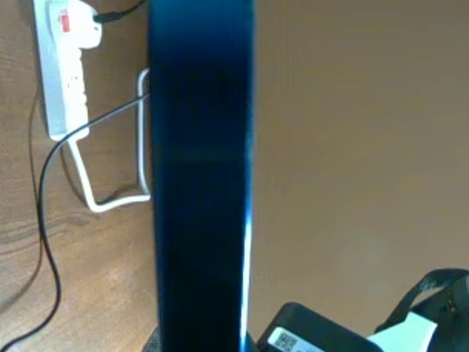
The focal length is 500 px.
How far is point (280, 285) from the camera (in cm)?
97.9
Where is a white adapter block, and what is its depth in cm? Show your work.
Pixel: (62, 77)
Opposite edges: (39, 48), (97, 41)
Apparent size = √((97 − 39)² + (48 − 41)²) = 58 px
Actual size ≈ 6.4 cm
Distance = focal length × actual size / apparent size = 500 × 6.4 / 58 = 55.2 cm
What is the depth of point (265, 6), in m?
0.96
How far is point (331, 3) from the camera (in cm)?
93.4
